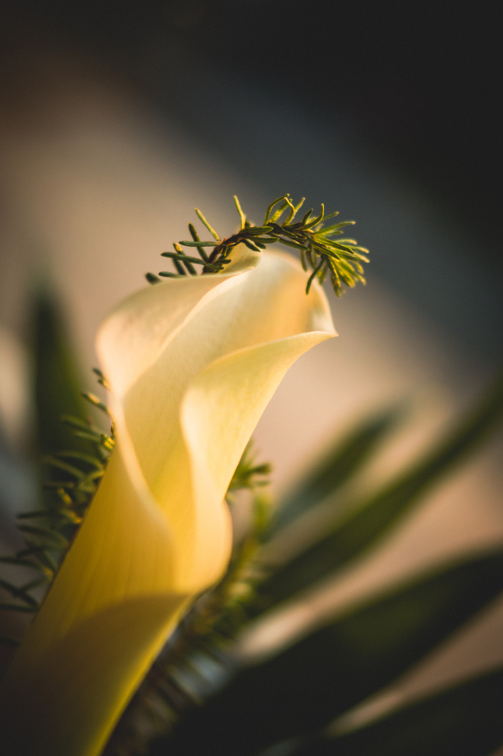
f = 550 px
Q: Judging from the image, how far is pixel (107, 518) from the green sprig behind flower located at (274, 233)? I need it in inches. Roughly is fine.
A: 3 in
Q: How far away does pixel (263, 298) sit from the point where this was shot? I need it in inches. Roughly is fine.
A: 5 in
Q: Find the distance between the green sprig behind flower located at (274, 233) and the camera. I need it in inches. Roughly is fine.
A: 5 in
Q: Estimate depth: pixel (107, 518). I need it in inches. Roughly is fine.
A: 5 in
Q: how far away is pixel (286, 312) from the camera in this shot
I need it in inches. Roughly is fine.
A: 5 in
Q: What distance separates pixel (150, 401) from the camera? I need it in inches. Roughly is fine.
A: 5 in
